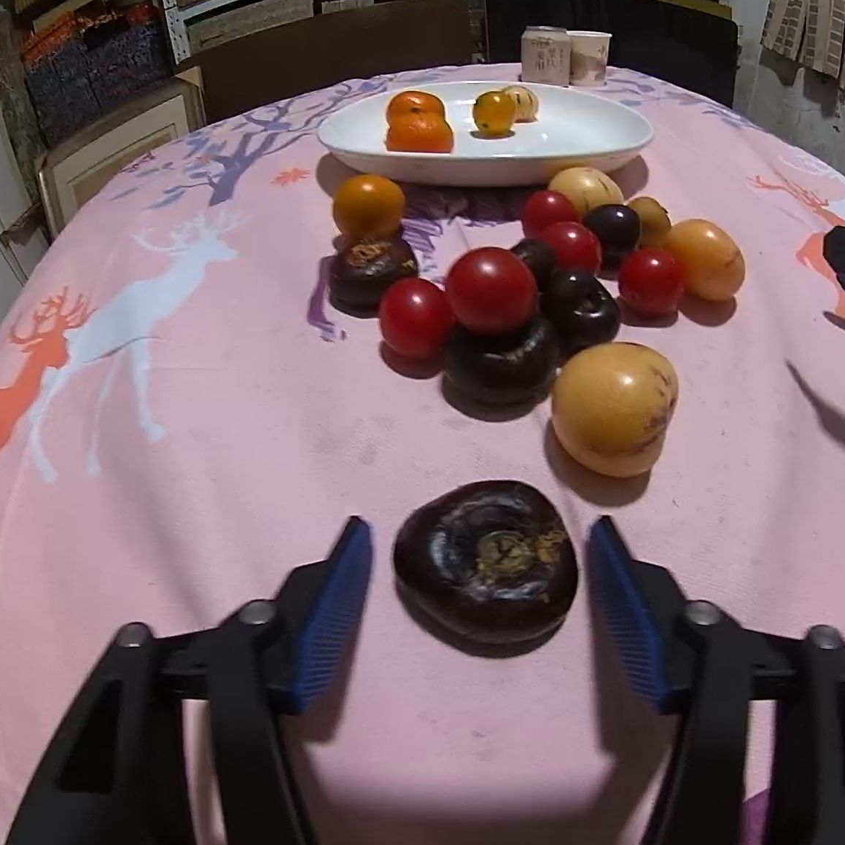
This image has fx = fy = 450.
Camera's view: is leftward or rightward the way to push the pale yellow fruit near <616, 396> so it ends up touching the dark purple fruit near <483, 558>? leftward
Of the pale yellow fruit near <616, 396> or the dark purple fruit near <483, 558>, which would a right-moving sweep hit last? the pale yellow fruit
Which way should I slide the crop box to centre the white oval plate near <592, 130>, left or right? right
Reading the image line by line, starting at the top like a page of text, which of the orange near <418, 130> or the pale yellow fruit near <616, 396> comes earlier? the orange
